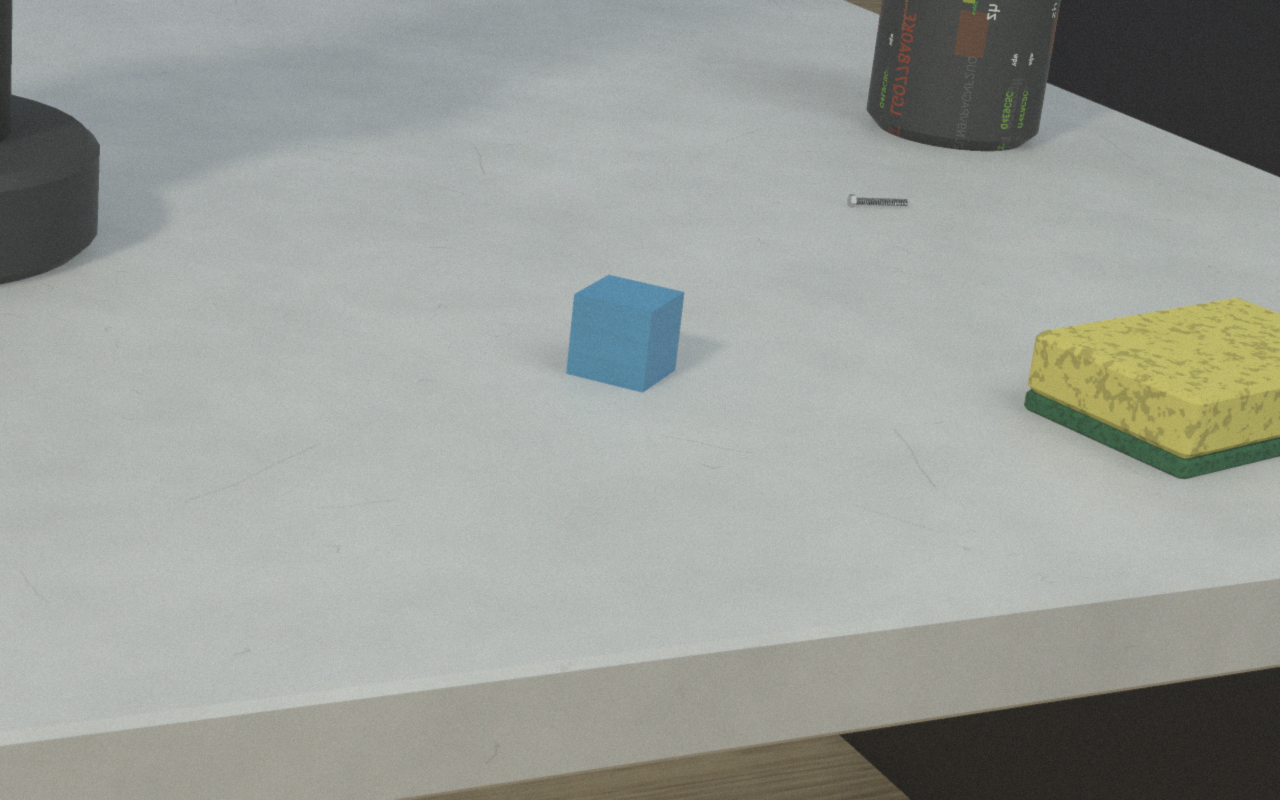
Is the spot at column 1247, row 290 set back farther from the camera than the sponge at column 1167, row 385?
Yep
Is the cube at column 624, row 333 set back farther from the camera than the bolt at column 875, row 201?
Nope
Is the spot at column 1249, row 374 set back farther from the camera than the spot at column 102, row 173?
Nope
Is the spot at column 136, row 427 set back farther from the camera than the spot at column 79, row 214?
Nope
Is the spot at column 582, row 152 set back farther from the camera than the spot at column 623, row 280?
Yep
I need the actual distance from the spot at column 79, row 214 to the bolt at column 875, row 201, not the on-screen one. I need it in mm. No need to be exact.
323 millimeters
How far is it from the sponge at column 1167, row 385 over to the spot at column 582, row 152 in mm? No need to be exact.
347 millimeters
